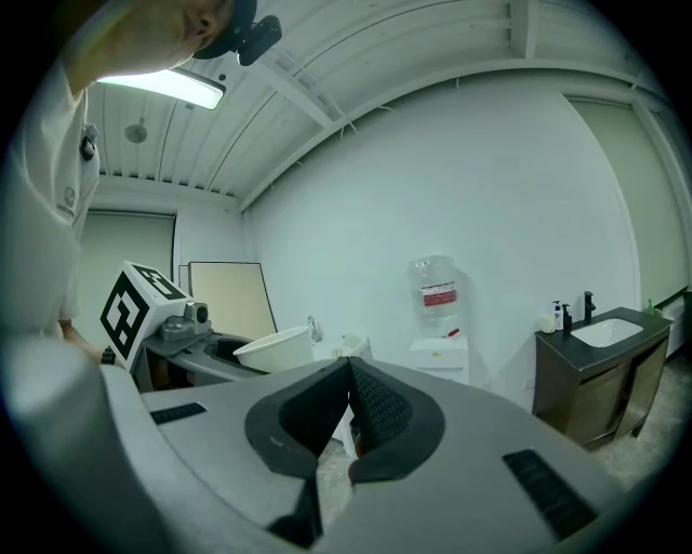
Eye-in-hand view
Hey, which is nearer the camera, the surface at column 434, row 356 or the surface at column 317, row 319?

The surface at column 434, row 356.

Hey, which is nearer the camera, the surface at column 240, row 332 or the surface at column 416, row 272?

The surface at column 416, row 272.

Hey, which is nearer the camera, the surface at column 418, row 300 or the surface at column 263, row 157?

The surface at column 418, row 300.

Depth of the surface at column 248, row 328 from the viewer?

Somewhere near 1.73 metres.

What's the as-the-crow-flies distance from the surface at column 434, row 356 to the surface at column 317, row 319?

Around 1.11 metres.

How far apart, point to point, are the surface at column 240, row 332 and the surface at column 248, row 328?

0.10 metres or so.

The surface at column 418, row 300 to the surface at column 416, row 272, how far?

Roughly 0.15 metres.

